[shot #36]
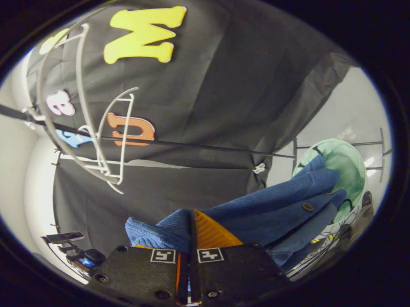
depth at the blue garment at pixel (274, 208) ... 17.3 cm.
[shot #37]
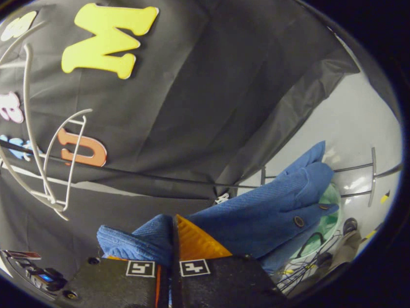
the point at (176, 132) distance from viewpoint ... 73.8 cm.
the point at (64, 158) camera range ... 57.5 cm.
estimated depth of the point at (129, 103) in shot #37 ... 52.6 cm.
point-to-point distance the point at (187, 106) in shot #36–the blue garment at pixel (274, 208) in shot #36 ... 63.5 cm.
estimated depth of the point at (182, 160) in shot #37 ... 91.8 cm.
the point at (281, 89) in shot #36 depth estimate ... 65.2 cm.
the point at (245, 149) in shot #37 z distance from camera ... 112.9 cm.
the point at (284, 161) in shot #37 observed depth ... 106.7 cm.
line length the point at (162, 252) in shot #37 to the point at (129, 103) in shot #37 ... 59.6 cm.
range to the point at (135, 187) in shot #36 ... 94.0 cm.
